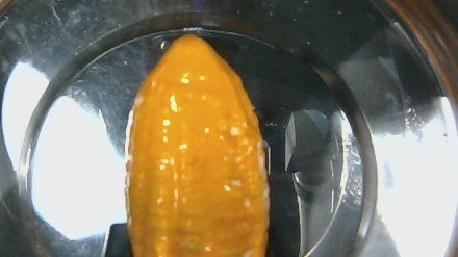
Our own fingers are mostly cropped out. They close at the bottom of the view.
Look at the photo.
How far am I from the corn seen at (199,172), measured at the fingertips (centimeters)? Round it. 4 cm
